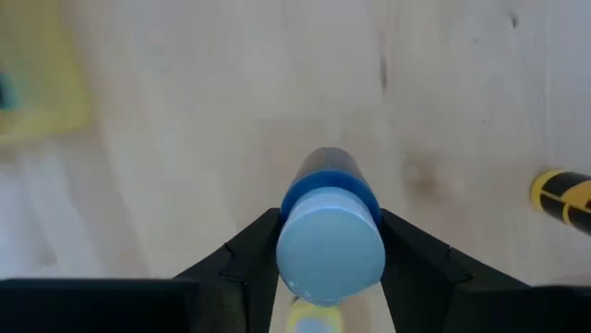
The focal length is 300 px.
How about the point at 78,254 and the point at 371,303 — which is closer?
the point at 371,303

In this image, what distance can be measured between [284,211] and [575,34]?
0.764 feet

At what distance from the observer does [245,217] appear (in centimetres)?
25.1

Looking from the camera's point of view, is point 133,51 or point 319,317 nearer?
point 319,317

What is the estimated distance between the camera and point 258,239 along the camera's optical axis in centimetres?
7.8

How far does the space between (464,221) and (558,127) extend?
0.293ft

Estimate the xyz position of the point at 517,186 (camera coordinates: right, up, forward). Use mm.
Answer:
(159, -12, 215)

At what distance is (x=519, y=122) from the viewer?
207 mm

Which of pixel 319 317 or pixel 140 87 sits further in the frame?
pixel 140 87

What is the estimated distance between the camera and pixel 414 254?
72mm

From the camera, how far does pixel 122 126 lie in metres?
0.25

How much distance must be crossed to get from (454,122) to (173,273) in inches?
10.52

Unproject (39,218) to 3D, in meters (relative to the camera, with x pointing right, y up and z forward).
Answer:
(-0.248, -0.047, 0.283)

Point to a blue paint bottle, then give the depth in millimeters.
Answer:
[330, 222], 73 millimeters

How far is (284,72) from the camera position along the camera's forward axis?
0.23 meters

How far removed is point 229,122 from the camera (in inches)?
9.40

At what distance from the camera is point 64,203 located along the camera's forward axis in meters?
0.28

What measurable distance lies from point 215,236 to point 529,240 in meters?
0.25
